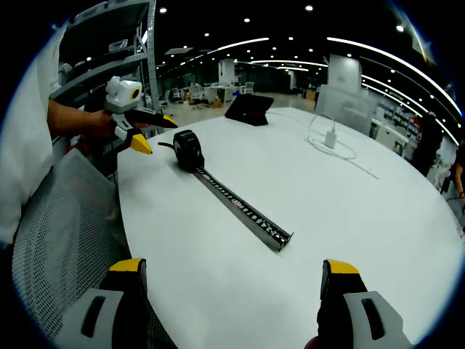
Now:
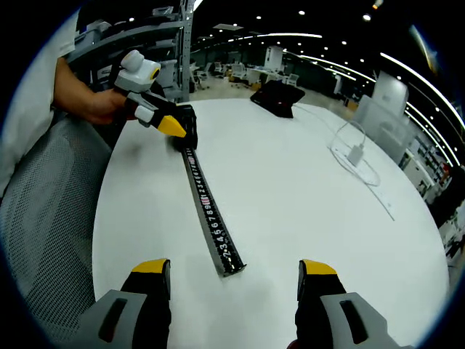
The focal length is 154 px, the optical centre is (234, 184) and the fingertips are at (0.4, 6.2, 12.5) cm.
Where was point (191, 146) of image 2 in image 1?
[200, 165]
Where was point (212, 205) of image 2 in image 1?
[244, 204]
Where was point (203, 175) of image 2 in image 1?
[223, 185]
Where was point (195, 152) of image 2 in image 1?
[205, 169]
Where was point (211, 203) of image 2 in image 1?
[243, 203]
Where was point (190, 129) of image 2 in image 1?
[197, 151]
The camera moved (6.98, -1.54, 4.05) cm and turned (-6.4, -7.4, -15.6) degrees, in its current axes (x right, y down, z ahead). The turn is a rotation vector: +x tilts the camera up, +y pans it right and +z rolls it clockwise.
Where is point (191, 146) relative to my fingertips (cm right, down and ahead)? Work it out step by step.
Same point in image 1: (200, 165)
Lens distortion: small
Without the rotation = (200, 165) rotated by (6.4, 7.4, 15.6) degrees = (228, 142)
Shift in x = 228 - 191 = 37 px
Pixels from centre = 228 - 234 = -6 px
Depth = (focal length * move right - pixels from centre * move ahead) / shift = (154 * 6.98 - (-6) * 4.05) / 37 = (1074.92 - (-24.3)) / 37 = 1099.22 / 37 = 29.7 cm
Right of the camera: about -8.9 cm
Down from the camera: about -7.8 cm
Offset = (right, down, depth) - fingertips = (-8.9, -7.8, 29.7) - (0.4, 6.2, 12.5) = (-9.3, -14.0, 17.2) cm
If I closed now, would that point be between the fingertips? no
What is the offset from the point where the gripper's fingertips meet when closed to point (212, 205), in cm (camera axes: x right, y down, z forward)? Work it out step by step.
Same point in image 1: (244, 204)
Lens distortion: small
Without the rotation = (244, 204) rotated by (6.4, 7.4, 15.6) degrees = (260, 192)
Shift in x = 260 - 212 = 48 px
Pixels from centre = 260 - 234 = 26 px
Depth = (focal length * move right - pixels from centre * move ahead) / shift = (154 * 6.98 - 26 * 4.05) / 48 = (1074.92 - 105.3) / 48 = 969.62 / 48 = 20.2 cm
Right of the camera = (x - centre x) * depth / focal length = (212 - 234) * 20.2 / 154 = -2.9 cm
Down from the camera = (y - centre y) * depth / focal length = (205 - 184) * 20.2 / 154 = 2.8 cm
Offset = (right, down, depth) - fingertips = (-2.9, 2.8, 20.2) - (0.4, 6.2, 12.5) = (-3.3, -3.4, 7.7) cm
If I closed now, would that point be between the fingertips? no
